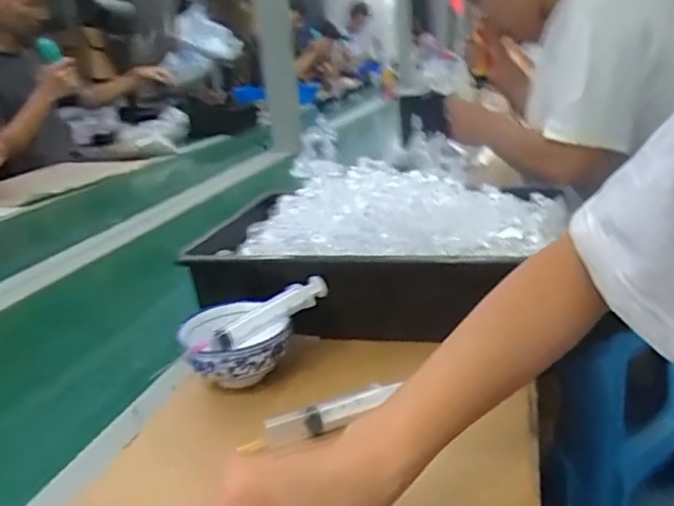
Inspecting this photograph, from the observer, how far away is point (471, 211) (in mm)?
582

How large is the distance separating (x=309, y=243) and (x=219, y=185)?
776mm

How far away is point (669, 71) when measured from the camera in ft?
2.82

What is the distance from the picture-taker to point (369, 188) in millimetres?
600

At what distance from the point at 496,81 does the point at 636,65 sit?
0.38m

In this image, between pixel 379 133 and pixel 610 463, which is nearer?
pixel 610 463

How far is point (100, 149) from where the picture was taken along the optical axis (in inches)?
75.50

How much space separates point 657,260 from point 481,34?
0.94 m

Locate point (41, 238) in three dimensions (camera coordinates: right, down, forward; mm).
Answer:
(-704, -35, 1424)

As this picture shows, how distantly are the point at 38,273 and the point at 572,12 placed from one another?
0.89m

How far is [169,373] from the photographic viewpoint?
0.55 metres

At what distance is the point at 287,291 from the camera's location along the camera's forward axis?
51.9 centimetres

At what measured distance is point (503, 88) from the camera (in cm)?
122.6

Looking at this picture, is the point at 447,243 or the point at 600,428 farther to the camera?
the point at 600,428

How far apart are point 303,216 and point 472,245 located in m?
0.18

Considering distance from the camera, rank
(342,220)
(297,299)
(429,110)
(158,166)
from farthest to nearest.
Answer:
1. (158,166)
2. (429,110)
3. (342,220)
4. (297,299)

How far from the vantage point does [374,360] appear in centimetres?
54.8

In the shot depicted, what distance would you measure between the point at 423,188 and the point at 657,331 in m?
0.31

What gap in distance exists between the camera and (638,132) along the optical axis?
2.864 ft

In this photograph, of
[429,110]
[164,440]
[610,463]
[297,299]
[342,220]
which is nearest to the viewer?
[164,440]

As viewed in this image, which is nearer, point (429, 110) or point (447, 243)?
point (447, 243)

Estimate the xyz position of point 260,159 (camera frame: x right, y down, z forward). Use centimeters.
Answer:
(-19.8, -24.3, 153.1)

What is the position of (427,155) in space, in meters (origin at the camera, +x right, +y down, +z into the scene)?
(0.185, -0.200, 1.185)
